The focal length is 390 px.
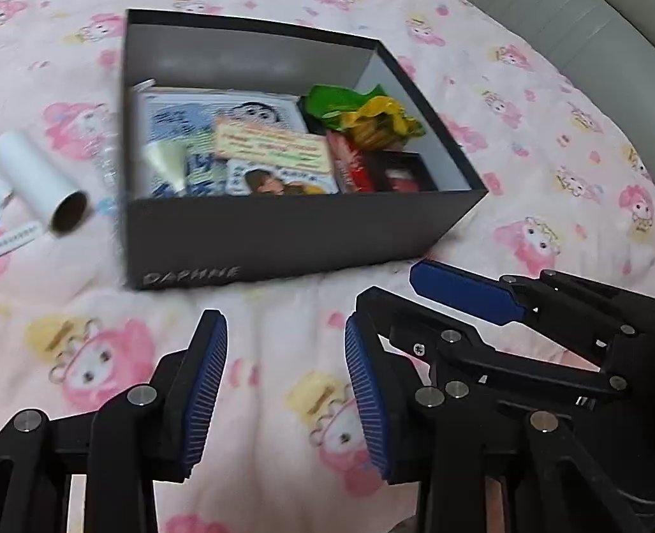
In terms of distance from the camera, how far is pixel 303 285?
329 mm

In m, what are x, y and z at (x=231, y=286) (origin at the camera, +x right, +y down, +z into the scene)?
(-0.075, 0.016, 0.304)

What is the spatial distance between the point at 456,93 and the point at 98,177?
0.510 m

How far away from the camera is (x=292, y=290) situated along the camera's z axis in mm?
322

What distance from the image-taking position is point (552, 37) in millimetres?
660

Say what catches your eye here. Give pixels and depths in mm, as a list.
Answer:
- white cardboard tube (40, 180): 235 mm
- green-and-yellow snack packet (362, 113): 362 mm
- dark box (286, 234): 269 mm

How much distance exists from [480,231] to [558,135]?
12.07 inches

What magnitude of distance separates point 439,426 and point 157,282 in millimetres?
247

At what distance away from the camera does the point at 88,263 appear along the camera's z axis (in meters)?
0.257

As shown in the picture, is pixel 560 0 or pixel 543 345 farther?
pixel 560 0

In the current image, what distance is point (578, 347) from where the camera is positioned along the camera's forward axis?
0.466 feet

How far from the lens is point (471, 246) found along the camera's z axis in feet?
1.280

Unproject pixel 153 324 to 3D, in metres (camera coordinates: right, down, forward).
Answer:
(-0.121, 0.043, 0.256)

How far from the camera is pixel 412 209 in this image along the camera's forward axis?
11.94 inches

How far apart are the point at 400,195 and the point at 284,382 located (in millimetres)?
158

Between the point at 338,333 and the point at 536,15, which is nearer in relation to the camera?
the point at 338,333

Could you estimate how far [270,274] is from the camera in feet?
1.033

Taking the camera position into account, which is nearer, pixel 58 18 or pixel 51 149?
pixel 51 149
